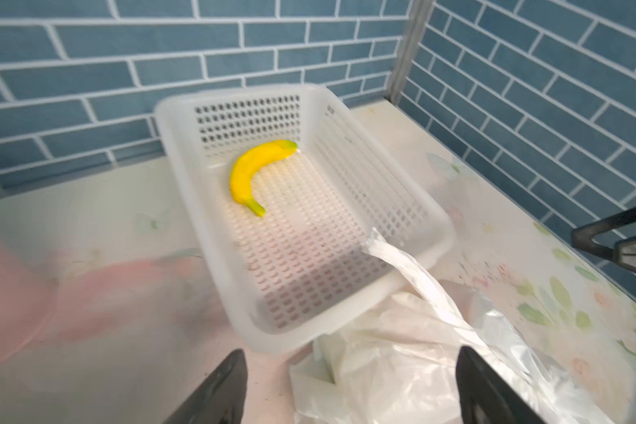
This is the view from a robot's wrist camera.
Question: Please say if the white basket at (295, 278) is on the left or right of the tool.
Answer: left

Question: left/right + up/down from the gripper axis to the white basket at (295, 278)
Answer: 66 millimeters left; 156 millimeters down

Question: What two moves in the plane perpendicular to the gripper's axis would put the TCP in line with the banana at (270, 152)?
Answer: 124 millimeters left; 48 millimeters down

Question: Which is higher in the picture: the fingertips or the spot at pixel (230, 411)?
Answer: the fingertips

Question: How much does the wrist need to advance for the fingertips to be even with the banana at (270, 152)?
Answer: 379 millimeters

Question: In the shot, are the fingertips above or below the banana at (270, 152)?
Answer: below

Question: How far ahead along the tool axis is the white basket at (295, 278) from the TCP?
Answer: 218 millimeters

